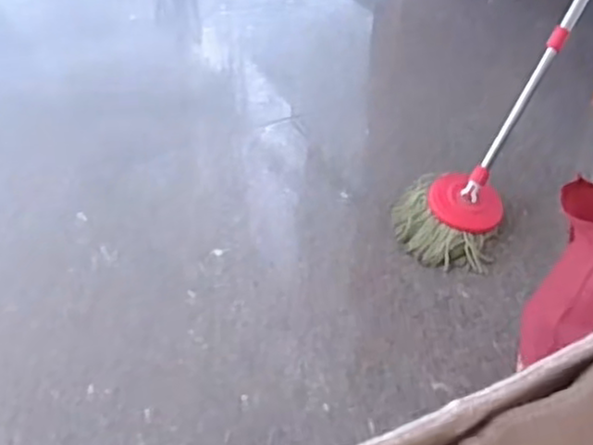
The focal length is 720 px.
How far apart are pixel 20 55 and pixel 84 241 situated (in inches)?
31.92

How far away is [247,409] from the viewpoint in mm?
1180

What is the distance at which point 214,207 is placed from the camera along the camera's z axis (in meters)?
1.575

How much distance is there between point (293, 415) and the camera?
117.1 cm

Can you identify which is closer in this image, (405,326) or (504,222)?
(405,326)

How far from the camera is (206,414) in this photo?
1.172 metres

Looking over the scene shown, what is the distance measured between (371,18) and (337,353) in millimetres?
1757

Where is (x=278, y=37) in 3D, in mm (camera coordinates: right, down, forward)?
(-41, -554, 2187)

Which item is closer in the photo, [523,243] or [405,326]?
[405,326]

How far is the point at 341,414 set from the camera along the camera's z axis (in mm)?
1173

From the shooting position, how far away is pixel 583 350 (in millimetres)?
319

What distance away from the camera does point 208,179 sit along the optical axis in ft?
5.447

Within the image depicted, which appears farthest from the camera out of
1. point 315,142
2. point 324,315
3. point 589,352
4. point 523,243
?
point 315,142

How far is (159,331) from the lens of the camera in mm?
1309

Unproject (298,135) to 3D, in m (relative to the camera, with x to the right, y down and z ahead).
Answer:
(0.015, -0.221, 1.856)

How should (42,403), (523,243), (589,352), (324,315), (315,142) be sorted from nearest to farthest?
(589,352) → (42,403) → (324,315) → (523,243) → (315,142)

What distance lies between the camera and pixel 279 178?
168.1 centimetres

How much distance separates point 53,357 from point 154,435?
23.5 centimetres

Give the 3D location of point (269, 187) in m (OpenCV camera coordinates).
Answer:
(-0.048, -0.080, 1.646)

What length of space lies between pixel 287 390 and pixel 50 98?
3.528 feet

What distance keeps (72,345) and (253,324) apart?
11.25 inches

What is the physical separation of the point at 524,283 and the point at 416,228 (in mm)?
248

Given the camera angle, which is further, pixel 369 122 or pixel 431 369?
pixel 369 122
